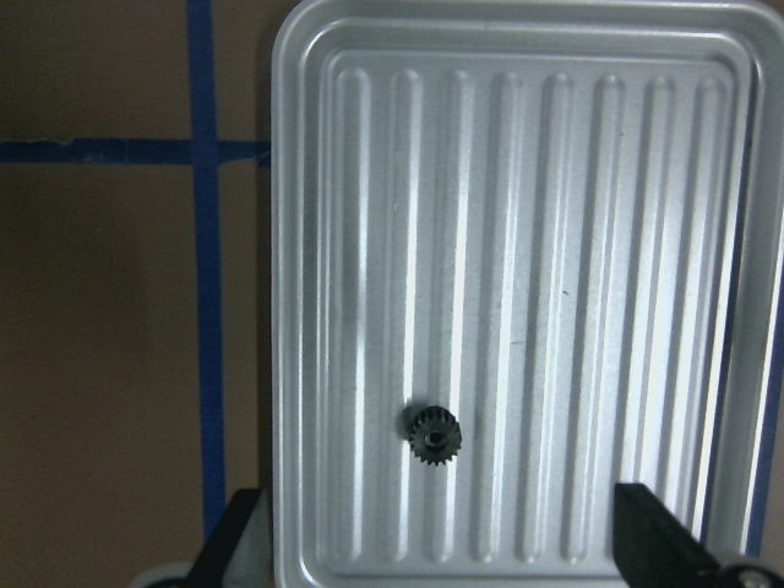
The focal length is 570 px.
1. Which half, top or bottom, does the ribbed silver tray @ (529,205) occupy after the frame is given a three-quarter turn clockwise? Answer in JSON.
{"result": "top"}
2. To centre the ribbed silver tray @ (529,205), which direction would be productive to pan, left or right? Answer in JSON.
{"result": "right"}
